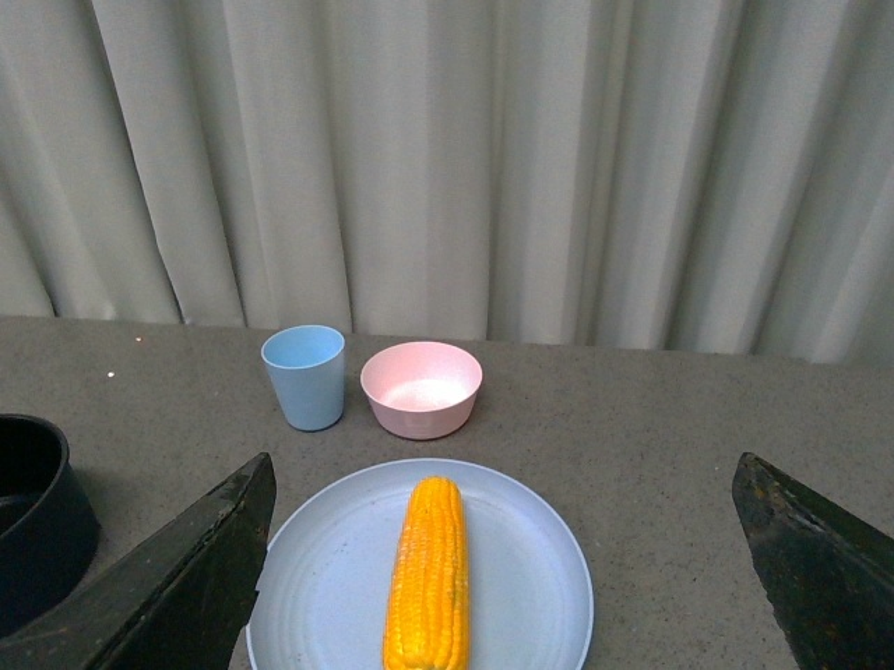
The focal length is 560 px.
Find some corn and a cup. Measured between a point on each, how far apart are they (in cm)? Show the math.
Corn: at (426, 627), depth ≈ 31.7 cm
Cup: at (305, 398), depth ≈ 52.4 cm
Offset in the image plane ≈ 16.5 cm
Depth offset = 52.4 - 31.7 = 20.7 cm
Straight-line distance = sqrt(offset in the image plane^2 + depth offset^2) = sqrt(16.5^2 + 20.7^2) = 26.5 cm
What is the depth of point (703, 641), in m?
0.363
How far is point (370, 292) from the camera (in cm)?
69.5
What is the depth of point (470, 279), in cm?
66.4
